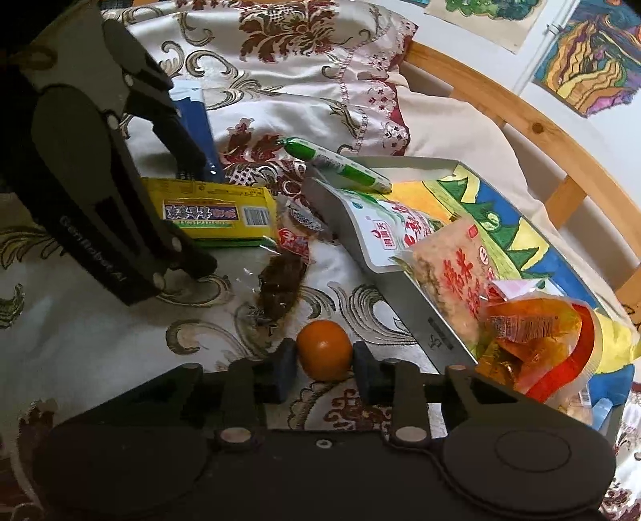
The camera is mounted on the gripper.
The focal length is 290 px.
Quick check: how far is the spot at x=275, y=135 from the yellow bar at x=212, y=214? Answer: roughly 13.8 centimetres
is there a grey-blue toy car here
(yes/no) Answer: no
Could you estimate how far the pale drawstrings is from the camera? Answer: I can't tell, because I don't see any pale drawstrings.
